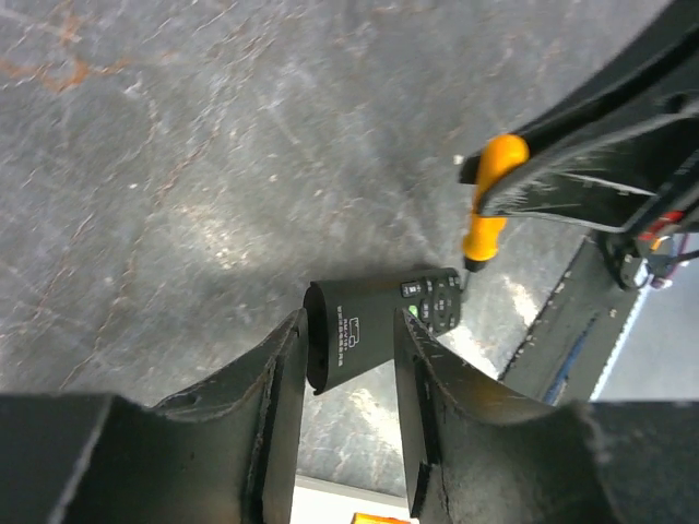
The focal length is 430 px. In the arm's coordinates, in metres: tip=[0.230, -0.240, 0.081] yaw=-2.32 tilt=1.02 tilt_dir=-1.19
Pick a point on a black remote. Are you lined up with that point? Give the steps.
Black remote: at (351, 311)
Going straight down, the gripper lands at: (335, 316)
Error right in the picture ≈ 0.009 m
Error up in the picture ≈ 0.001 m
Picture right, in the arm's axes = (cos(yaw), sin(yaw)) = (cos(-2.32), sin(-2.32)) = (-0.681, -0.732)
Picture up, in the arm's axes = (-sin(yaw), cos(yaw)) = (0.732, -0.681)
Move = error right * picture right + error up * picture up = 0.009 * (-0.681, -0.732) + 0.001 * (0.732, -0.681) = (-0.005, -0.007) m
New position = tip + move = (0.230, -0.240) + (-0.005, -0.007) = (0.225, -0.247) m
Length of the move = sqrt((-0.005)^2 + (-0.007)^2) = 0.009 m
Lined up (within 0.02 m)? 0.009 < 0.02, so yes
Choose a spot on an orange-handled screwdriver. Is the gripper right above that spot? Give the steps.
Orange-handled screwdriver: at (506, 152)
Going straight down, the gripper lands at: (335, 316)
Error right in the picture ≈ 0.070 m
Error up in the picture ≈ 0.065 m
Picture right, in the arm's axes = (cos(yaw), sin(yaw)) = (cos(-2.32), sin(-2.32)) = (-0.681, -0.732)
Picture up, in the arm's axes = (-sin(yaw), cos(yaw)) = (0.732, -0.681)
Move = error right * picture right + error up * picture up = 0.070 * (-0.681, -0.732) + 0.065 * (0.732, -0.681) = (0.000, -0.096) m
New position = tip + move = (0.230, -0.240) + (0.000, -0.096) = (0.230, -0.336) m
Length of the move = sqrt(0.000^2 + (-0.096)^2) = 0.096 m
Lined up (within 0.02 m)? 0.096 >= 0.02, so no
